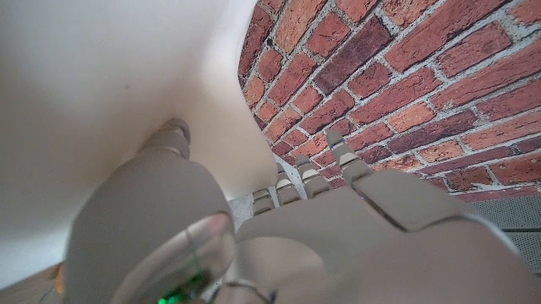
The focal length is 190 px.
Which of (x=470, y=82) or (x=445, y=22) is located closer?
(x=445, y=22)

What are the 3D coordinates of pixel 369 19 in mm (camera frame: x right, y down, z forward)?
(192, -235, 349)

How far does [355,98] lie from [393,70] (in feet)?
0.320

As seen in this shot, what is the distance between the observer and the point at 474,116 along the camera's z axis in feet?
1.312

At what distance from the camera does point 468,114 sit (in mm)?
401

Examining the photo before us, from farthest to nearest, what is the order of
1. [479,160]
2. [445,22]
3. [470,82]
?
[479,160]
[470,82]
[445,22]

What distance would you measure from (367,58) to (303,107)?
20.6cm

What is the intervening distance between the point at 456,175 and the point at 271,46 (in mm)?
611

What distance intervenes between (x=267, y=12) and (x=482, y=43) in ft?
1.272

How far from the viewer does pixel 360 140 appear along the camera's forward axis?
57.8cm

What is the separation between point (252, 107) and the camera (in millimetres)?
661

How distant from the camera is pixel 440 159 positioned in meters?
0.512

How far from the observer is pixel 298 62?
18.64 inches

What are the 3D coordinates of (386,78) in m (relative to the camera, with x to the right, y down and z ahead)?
(0.264, -0.157, 0.413)

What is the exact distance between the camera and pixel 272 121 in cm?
67.1

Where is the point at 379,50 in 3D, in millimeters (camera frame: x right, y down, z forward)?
(229, -198, 379)

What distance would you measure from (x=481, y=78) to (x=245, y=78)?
52.3 centimetres

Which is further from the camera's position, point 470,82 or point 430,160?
point 430,160

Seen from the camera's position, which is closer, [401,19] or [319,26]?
[401,19]

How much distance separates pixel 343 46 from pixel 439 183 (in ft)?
1.656

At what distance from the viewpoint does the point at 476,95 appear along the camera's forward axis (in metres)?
0.370

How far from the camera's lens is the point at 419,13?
0.315 metres

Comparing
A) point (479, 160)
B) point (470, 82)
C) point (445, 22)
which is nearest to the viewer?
point (445, 22)
